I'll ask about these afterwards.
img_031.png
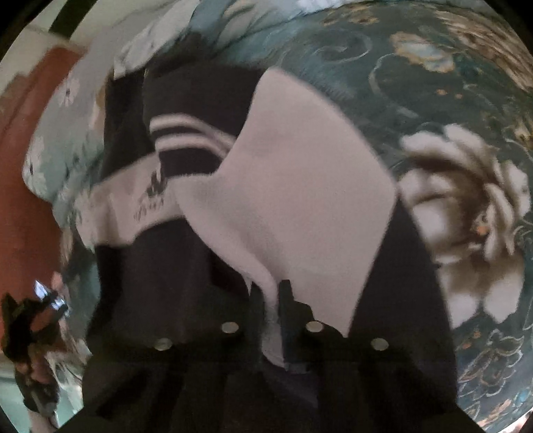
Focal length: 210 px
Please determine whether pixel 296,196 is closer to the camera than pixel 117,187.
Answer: yes
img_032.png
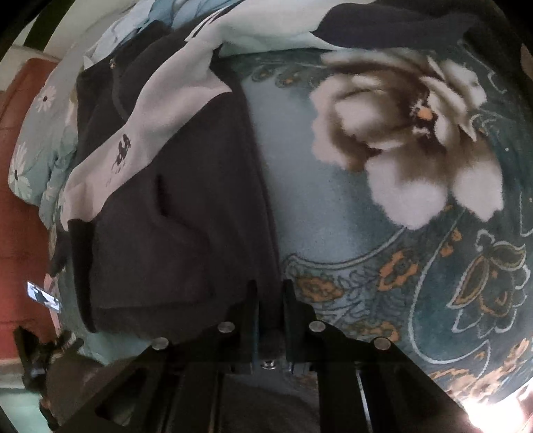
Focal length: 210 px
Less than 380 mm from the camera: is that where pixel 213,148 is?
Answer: yes
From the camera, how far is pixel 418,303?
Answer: 92 mm
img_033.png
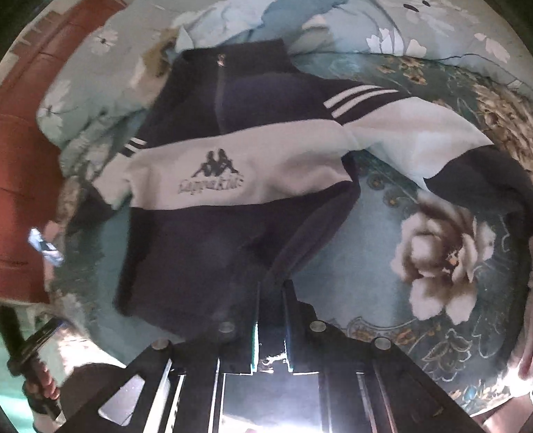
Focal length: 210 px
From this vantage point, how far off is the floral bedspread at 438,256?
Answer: 178 mm
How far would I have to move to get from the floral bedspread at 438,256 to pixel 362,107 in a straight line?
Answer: 191 mm
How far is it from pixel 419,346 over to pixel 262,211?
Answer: 252 mm
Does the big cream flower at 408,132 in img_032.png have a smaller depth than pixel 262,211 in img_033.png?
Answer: yes
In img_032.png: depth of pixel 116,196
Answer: 228 mm
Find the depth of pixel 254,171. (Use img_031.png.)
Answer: 161 mm
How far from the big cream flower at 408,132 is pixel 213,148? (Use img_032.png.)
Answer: 144 mm
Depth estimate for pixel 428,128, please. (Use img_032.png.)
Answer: 97 mm
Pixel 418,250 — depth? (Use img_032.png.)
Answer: 96 mm
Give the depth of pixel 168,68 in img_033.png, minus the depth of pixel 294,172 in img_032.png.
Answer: 206 mm
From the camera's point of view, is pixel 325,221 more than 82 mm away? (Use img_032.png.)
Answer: yes
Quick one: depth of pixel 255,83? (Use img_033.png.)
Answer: 260 mm
